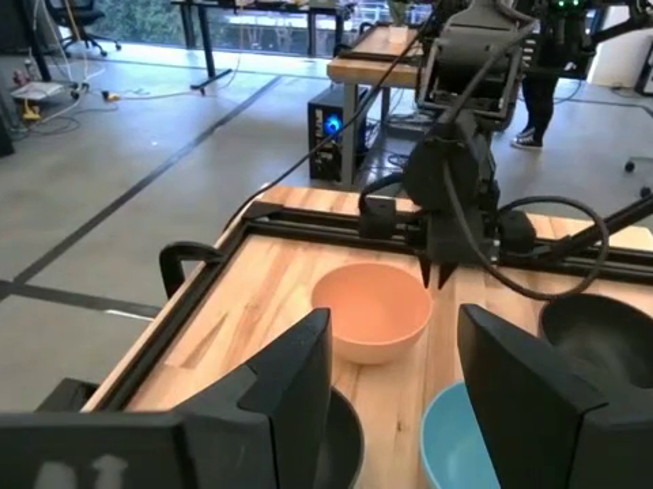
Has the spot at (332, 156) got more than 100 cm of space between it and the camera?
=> yes
